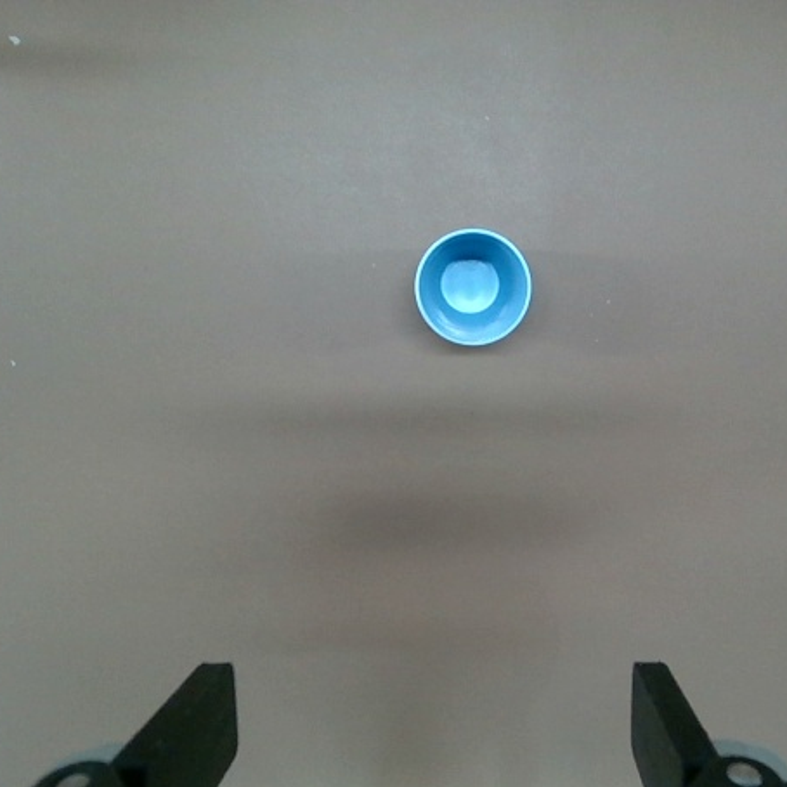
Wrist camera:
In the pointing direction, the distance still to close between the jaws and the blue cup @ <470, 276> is 40.9 cm.
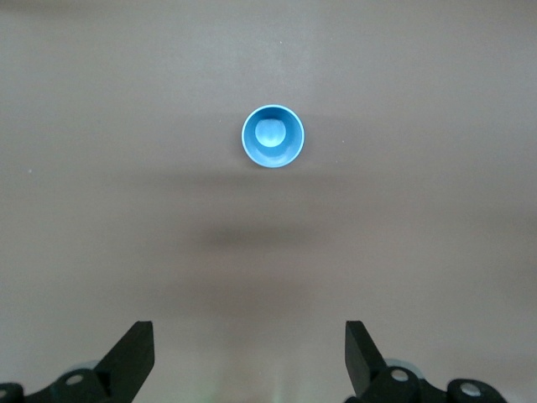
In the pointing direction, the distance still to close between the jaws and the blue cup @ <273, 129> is 36.2 cm.
